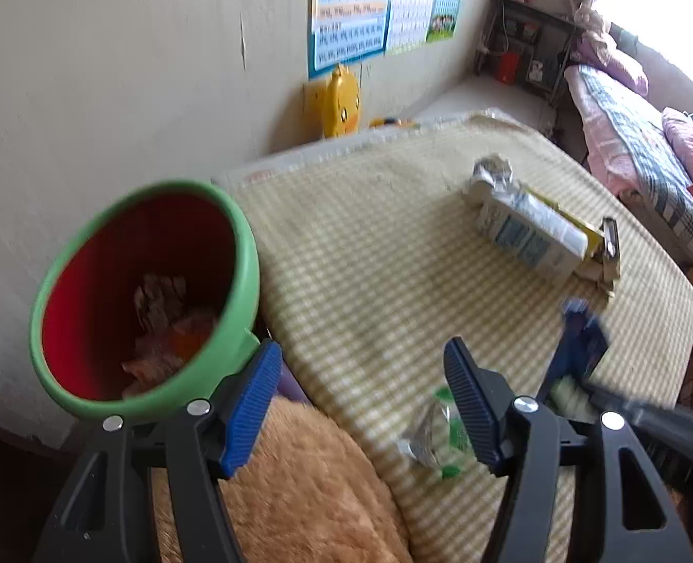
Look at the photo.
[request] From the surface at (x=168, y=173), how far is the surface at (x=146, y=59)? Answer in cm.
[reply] 21.3 cm
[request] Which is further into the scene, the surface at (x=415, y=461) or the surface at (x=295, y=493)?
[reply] the surface at (x=415, y=461)
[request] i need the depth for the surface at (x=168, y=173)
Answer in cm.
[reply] 47.5 cm
